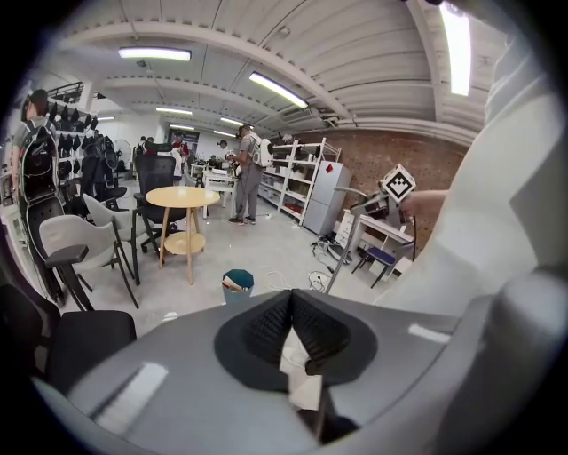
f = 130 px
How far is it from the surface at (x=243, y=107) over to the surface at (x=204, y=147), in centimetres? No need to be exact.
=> 271
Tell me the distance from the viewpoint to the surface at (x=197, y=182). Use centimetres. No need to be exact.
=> 195
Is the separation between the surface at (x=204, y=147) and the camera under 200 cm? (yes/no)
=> No.
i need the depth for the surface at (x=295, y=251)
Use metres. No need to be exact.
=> 1.93
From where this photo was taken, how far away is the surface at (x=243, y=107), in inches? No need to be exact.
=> 125
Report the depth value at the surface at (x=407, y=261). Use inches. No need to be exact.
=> 70
